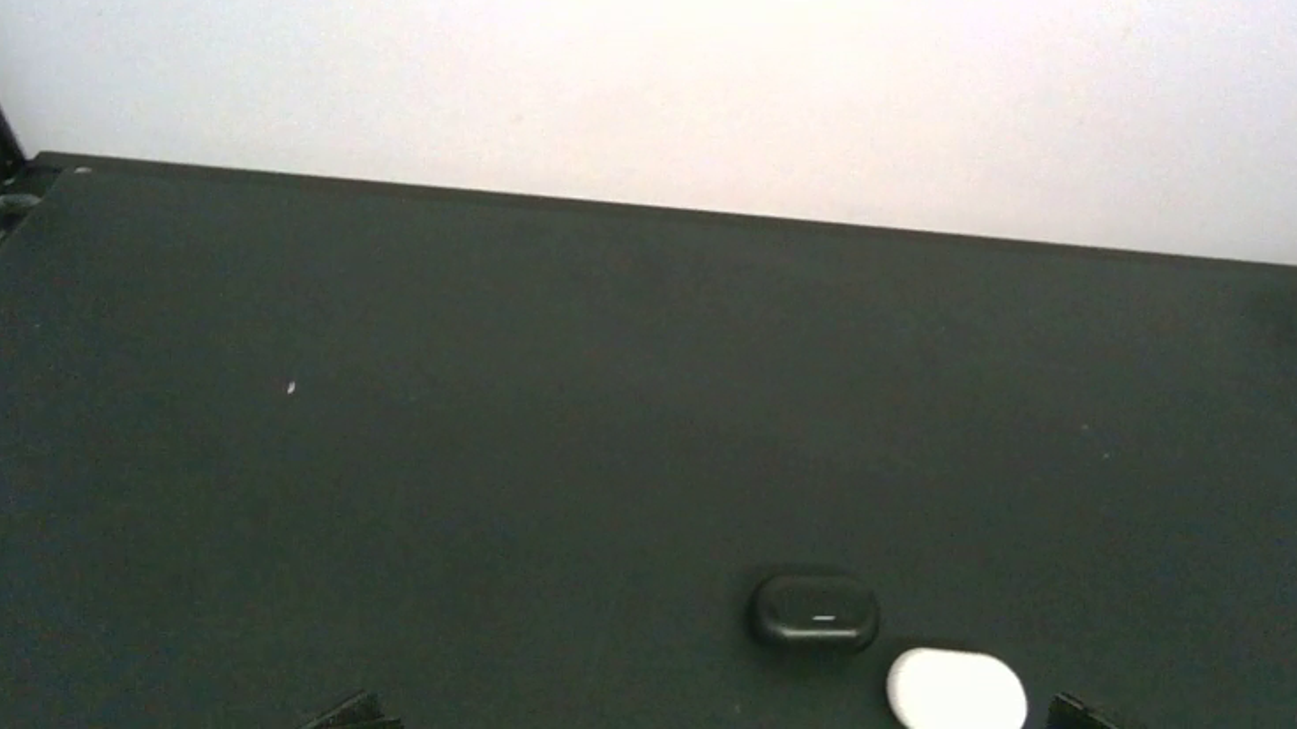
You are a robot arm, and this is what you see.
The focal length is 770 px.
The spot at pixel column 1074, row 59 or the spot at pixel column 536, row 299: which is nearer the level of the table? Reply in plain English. It's the spot at pixel column 536, row 299.
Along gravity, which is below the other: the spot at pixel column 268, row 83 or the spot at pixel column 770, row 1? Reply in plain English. The spot at pixel column 268, row 83 is lower.
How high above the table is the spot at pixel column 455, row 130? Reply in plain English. Its height is 1.8 inches.
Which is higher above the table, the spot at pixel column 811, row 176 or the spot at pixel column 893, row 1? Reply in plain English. The spot at pixel column 893, row 1 is higher.
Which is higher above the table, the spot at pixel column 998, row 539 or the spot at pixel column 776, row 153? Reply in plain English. It's the spot at pixel column 776, row 153.
